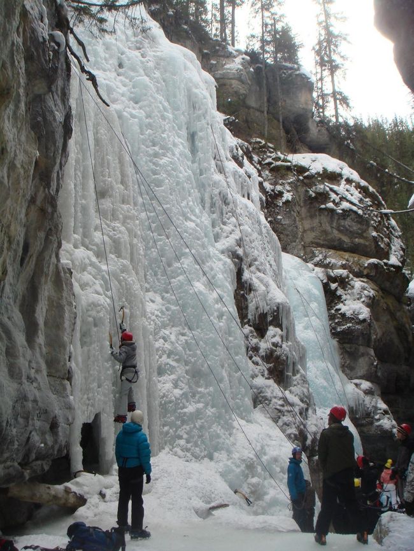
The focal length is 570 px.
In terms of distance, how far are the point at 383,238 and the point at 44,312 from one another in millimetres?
17227

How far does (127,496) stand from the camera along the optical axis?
17.3 feet

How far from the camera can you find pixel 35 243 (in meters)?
5.26

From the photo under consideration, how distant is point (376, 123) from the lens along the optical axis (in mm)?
30750

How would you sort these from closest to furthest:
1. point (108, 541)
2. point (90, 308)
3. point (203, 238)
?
point (108, 541) < point (90, 308) < point (203, 238)

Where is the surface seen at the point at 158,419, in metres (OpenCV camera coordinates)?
(-0.71, 2.10, 8.34)

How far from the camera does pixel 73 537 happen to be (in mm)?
4484

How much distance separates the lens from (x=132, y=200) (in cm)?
945

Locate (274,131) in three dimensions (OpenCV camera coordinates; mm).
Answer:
(2894, -6154, 24406)

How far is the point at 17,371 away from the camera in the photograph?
14.5 ft

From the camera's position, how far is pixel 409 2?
188 inches

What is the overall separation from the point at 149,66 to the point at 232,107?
11159 mm

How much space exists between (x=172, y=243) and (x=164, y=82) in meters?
3.90

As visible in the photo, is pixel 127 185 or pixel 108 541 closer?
pixel 108 541

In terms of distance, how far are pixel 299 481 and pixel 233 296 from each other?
4.87 meters

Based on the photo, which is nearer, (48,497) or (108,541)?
(108,541)

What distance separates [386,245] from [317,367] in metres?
6.52

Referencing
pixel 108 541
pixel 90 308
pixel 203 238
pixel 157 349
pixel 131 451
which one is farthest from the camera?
pixel 203 238

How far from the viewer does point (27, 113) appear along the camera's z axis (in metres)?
4.84

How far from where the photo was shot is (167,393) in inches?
345

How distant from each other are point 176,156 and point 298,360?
18.5 ft

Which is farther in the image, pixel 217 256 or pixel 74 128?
pixel 217 256

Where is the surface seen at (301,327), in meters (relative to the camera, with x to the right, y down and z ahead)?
(2.87, 1.57, 17.36)
